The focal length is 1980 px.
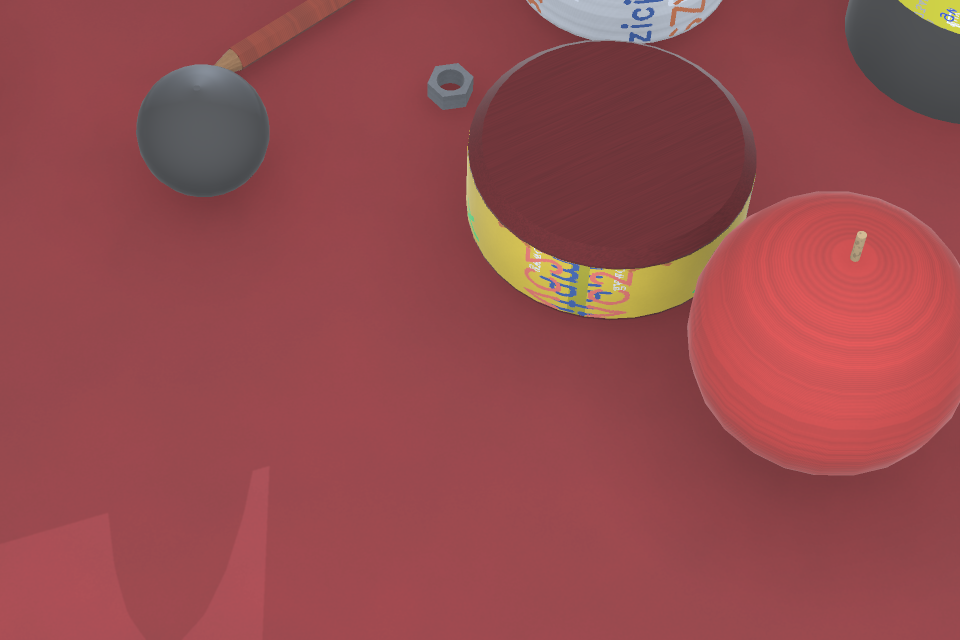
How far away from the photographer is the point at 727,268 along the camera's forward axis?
52.4cm

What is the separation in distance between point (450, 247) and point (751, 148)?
0.095m

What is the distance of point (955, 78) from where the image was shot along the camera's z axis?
24.12 inches

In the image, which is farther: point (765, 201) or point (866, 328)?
point (765, 201)

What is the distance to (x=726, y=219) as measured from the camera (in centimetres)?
56.6

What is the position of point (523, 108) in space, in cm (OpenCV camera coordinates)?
(1.3, -6.2, 58.4)

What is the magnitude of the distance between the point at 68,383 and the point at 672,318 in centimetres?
17.7

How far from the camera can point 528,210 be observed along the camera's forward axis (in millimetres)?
563

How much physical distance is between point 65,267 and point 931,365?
255mm

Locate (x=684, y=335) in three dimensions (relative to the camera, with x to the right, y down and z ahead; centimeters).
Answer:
(6.0, 0.5, 58.3)

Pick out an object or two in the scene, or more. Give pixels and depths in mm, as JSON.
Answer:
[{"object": "ball", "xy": [202, 130], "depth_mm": 576}]

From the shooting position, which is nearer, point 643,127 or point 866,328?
point 866,328

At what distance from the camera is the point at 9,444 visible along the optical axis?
558 millimetres

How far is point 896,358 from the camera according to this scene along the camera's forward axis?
50.5 centimetres

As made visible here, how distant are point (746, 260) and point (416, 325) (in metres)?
0.110

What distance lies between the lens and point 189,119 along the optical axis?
1.889 feet

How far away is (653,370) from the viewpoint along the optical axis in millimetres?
576

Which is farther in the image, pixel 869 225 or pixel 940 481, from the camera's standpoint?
pixel 940 481
